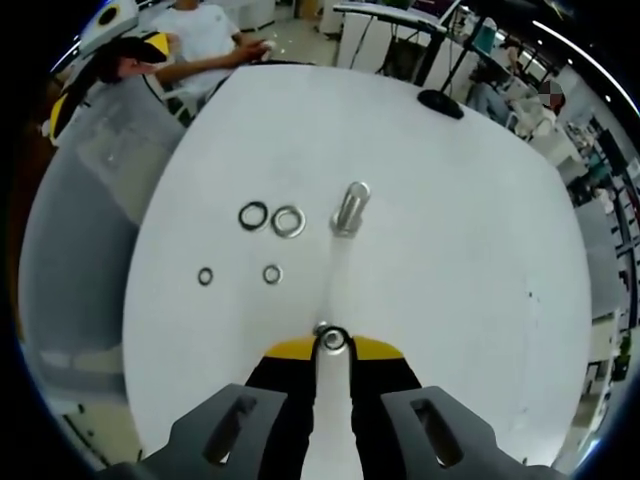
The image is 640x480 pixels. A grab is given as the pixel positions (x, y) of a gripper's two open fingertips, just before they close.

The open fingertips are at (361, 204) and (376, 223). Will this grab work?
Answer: No

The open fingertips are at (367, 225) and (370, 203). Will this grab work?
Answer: Yes

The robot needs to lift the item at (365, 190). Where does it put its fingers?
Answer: [[322, 204], [380, 213]]

